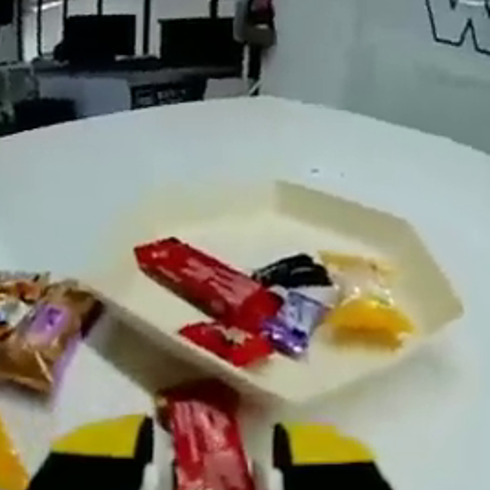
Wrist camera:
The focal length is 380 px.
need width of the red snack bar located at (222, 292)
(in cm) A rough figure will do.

Close to 3 cm.

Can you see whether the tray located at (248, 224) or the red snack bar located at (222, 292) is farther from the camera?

Probably the tray.

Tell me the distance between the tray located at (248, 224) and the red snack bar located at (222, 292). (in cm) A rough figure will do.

My estimate is 11 cm.

